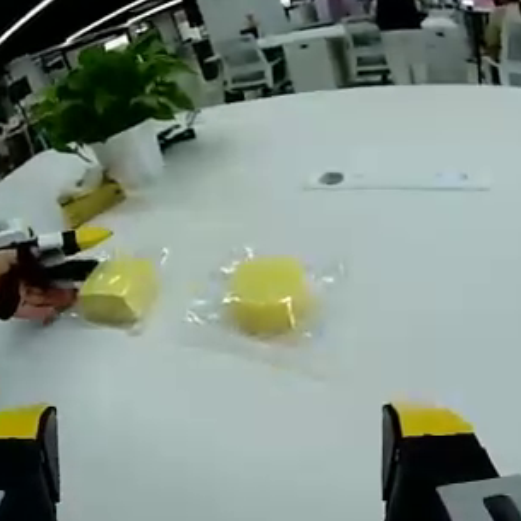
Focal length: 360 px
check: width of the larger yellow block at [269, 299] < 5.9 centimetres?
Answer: no
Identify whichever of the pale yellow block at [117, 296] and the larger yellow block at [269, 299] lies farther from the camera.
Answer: the pale yellow block
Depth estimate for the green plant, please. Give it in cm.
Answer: 66.2 centimetres
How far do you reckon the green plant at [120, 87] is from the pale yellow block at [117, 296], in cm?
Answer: 47.0 centimetres
